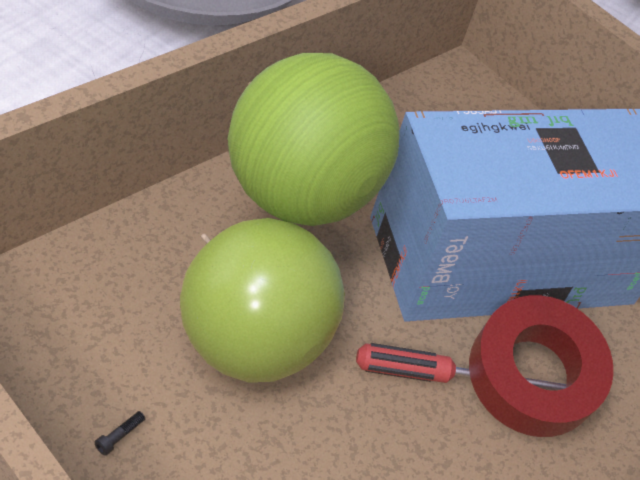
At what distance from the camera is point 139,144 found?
483 mm

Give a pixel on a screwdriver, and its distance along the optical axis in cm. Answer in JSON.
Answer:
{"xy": [419, 365], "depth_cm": 45.8}

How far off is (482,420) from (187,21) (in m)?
0.281

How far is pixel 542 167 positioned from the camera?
0.463 meters

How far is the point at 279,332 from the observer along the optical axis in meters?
0.403

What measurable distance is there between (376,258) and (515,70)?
0.582 ft

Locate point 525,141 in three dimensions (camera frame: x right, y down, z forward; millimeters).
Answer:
(96, -46, 473)

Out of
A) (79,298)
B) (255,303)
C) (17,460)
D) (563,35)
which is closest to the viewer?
(17,460)

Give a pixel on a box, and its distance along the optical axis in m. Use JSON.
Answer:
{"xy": [512, 210], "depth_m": 0.441}

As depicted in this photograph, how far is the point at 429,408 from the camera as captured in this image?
0.458 metres

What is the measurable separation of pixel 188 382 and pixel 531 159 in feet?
0.606

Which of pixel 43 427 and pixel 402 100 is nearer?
pixel 43 427

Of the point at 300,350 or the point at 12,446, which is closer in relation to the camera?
the point at 12,446

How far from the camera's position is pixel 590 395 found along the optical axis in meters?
0.447

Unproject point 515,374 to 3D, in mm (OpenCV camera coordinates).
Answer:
(86, 59, 447)

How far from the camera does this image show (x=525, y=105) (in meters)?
0.612

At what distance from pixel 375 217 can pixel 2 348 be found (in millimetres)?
193

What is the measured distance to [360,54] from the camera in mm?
564

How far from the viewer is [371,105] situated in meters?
0.409
